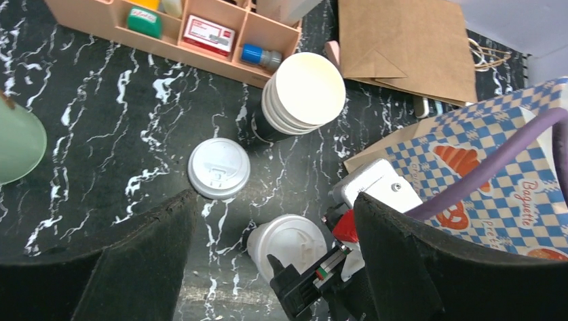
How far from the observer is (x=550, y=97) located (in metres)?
0.33

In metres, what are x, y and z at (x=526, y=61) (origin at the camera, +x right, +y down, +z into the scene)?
(0.662, -0.271, 0.803)

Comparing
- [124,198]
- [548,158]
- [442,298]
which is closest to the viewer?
[442,298]

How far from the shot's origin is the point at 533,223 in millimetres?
309

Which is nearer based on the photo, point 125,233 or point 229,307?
point 125,233

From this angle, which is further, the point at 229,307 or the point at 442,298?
the point at 229,307

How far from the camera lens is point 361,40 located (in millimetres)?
539

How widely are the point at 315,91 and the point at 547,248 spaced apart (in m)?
0.30

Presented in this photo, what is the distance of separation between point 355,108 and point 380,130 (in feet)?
0.22

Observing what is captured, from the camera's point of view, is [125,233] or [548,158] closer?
[125,233]

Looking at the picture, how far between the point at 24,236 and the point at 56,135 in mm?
130

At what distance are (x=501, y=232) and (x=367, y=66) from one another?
0.33 metres

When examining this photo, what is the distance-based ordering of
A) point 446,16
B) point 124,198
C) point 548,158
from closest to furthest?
point 548,158 < point 124,198 < point 446,16

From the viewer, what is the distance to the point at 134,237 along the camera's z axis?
0.09 meters

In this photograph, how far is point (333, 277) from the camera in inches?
8.11

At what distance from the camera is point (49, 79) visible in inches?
15.17

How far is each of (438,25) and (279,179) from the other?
0.49m

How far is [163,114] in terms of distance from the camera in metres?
0.43

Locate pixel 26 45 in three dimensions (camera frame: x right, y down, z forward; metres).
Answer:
(-0.345, -0.155, 0.383)

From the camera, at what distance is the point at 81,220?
37.2 cm

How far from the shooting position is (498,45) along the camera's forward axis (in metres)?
0.76

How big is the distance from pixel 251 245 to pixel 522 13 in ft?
2.62

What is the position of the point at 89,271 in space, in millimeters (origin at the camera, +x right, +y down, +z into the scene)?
(-44, 25, 64)
